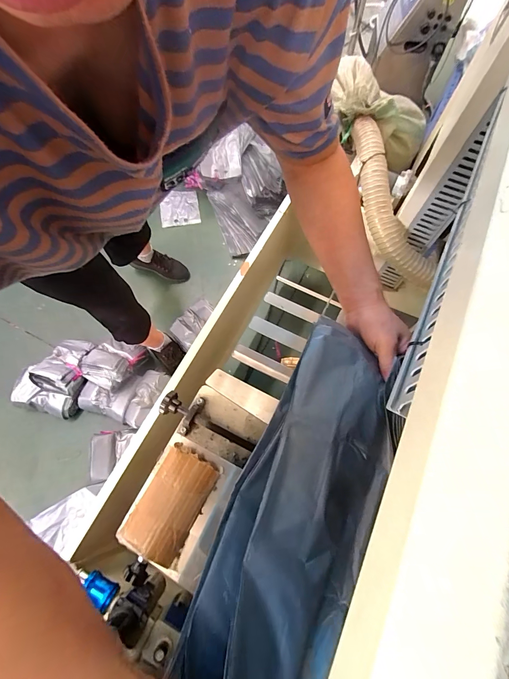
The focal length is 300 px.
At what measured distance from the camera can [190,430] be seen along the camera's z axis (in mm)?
579

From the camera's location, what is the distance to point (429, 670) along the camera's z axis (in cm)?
11.6

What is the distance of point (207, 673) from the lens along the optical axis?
0.234 meters

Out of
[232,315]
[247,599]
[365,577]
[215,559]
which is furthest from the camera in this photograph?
[232,315]

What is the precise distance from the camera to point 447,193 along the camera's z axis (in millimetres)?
681

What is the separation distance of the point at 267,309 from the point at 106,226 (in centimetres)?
90.9

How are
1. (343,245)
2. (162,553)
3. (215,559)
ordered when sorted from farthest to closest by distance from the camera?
(162,553)
(343,245)
(215,559)

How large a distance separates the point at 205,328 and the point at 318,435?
0.479 meters

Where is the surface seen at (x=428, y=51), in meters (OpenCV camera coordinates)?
(0.669, -1.108, 1.160)

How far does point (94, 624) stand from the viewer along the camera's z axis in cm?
20.2

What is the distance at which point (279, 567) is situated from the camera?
0.852ft

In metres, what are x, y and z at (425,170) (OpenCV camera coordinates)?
(0.384, -0.380, 0.676)

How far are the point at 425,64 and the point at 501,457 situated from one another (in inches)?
64.84

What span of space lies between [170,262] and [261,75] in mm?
1007

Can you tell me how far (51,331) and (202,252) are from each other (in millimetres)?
690

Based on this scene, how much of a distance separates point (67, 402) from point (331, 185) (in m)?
1.054

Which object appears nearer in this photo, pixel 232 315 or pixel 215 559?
pixel 215 559

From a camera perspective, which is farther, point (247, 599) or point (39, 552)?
point (247, 599)

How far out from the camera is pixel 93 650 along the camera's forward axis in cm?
18.9

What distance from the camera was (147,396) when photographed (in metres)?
0.968

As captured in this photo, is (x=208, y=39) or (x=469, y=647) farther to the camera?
(x=208, y=39)

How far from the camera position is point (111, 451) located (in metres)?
0.945

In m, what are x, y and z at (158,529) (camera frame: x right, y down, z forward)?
(-0.139, 0.274, 0.434)
